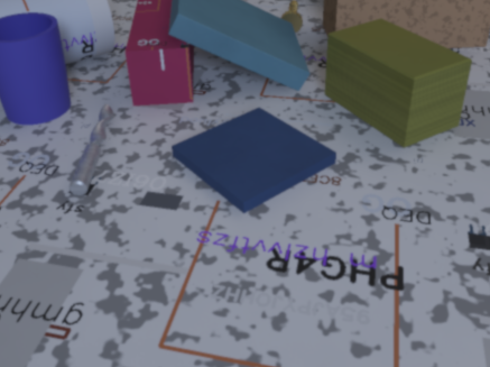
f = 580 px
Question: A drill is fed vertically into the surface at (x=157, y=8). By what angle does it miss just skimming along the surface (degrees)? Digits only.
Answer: 90

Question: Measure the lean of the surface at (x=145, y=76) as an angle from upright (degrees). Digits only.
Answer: 0

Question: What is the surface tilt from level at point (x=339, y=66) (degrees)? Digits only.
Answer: 90

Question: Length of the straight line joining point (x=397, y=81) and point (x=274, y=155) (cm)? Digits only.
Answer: 8.2

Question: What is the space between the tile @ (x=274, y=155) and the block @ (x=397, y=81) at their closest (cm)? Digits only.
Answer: 4.2

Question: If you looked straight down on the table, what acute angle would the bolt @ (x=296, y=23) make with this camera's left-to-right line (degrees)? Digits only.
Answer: 83

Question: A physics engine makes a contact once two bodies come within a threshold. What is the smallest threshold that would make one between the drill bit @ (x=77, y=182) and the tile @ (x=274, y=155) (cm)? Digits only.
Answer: 4.3

